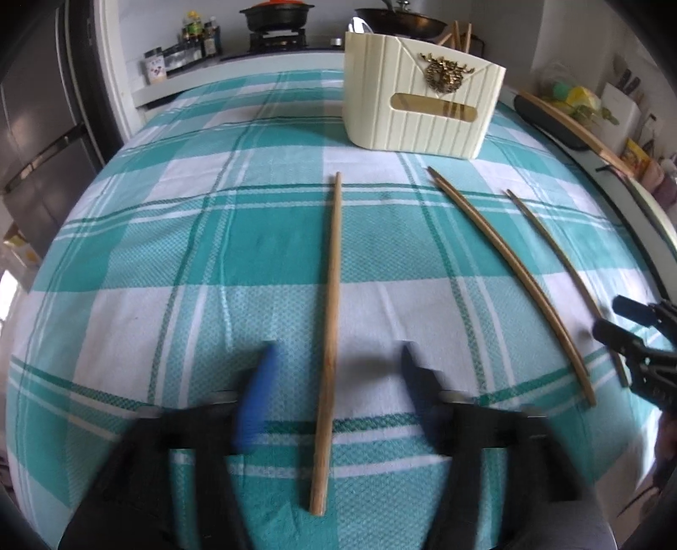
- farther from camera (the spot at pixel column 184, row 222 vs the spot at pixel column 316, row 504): The spot at pixel column 184, row 222
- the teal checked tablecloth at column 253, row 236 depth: 6.7 in
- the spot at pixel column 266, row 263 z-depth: 6.2 in
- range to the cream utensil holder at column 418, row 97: 7.7 in
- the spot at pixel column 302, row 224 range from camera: 7.0 in
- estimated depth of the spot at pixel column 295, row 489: 3.4 in
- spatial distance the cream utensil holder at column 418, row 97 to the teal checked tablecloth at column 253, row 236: 7.8 in
